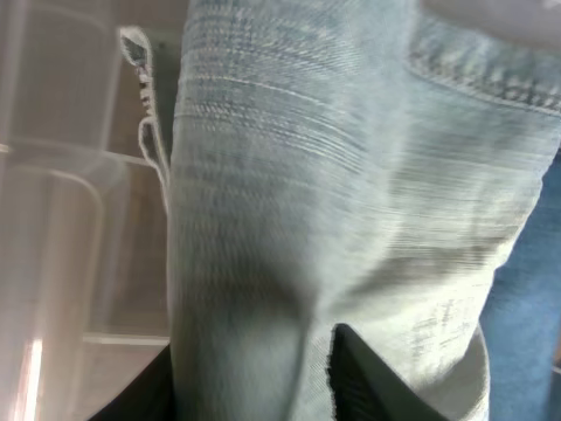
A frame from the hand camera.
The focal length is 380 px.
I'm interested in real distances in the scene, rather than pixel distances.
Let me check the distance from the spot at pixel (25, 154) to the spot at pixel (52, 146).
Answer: ~1.4 cm
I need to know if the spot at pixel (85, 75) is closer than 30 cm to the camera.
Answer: Yep
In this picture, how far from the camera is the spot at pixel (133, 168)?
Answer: ~21.2 cm
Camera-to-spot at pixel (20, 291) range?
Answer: ~20.0 cm
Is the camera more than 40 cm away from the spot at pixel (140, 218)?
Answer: Nope
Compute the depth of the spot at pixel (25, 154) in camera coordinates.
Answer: ~19.3 cm
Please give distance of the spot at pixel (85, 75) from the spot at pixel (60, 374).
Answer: ~16.8 cm
